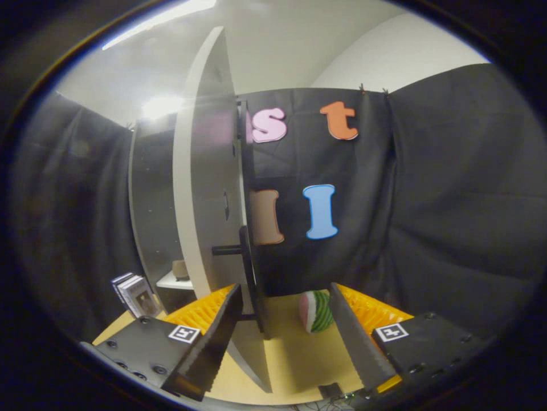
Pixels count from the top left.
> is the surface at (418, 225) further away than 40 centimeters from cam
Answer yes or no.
Yes.
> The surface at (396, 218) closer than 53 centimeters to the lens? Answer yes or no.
No.
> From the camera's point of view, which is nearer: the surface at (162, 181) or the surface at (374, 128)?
The surface at (162, 181).
